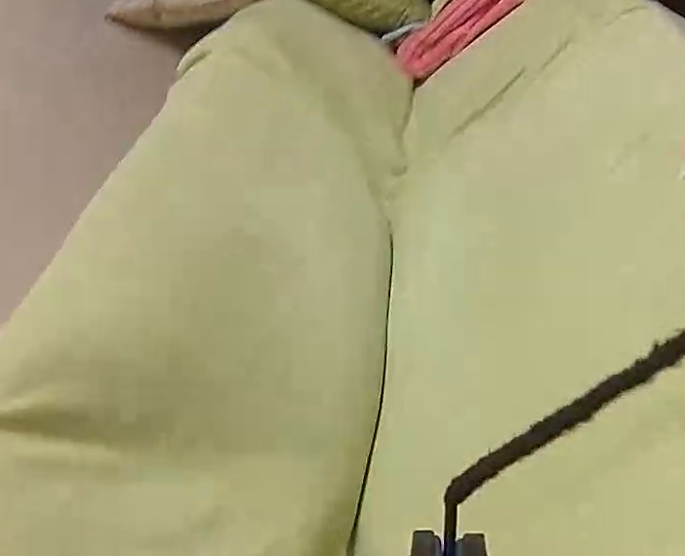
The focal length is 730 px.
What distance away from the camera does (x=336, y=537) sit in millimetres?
781

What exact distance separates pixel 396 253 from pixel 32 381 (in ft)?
2.326

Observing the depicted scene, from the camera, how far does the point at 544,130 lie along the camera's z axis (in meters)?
1.078

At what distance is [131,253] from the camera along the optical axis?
0.839m

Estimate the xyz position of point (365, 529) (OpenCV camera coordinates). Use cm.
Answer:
(2.3, 29.4, 81.9)

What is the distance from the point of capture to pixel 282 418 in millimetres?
816

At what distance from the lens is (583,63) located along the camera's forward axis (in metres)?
1.129

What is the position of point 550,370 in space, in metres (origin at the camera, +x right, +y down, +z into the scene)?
(0.213, 0.093, 0.719)

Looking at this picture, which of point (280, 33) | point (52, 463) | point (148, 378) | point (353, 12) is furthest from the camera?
point (353, 12)

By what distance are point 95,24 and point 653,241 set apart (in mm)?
1497

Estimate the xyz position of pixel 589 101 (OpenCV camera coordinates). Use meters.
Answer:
(0.360, -0.271, 1.021)

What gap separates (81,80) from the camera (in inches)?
60.62

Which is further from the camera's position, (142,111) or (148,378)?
(142,111)

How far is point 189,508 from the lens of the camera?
0.662m

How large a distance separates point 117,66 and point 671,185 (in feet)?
4.446

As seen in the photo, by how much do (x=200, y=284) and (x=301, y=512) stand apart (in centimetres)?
29.4

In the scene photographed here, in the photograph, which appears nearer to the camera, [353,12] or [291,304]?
[291,304]

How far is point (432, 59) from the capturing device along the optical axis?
169.8 cm

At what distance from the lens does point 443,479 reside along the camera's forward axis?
75.4 centimetres

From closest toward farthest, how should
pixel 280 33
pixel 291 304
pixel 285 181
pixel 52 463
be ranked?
1. pixel 52 463
2. pixel 291 304
3. pixel 285 181
4. pixel 280 33

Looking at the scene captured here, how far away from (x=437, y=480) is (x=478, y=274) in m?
0.314

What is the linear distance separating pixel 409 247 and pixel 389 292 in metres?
0.098

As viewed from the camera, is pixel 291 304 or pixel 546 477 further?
pixel 291 304
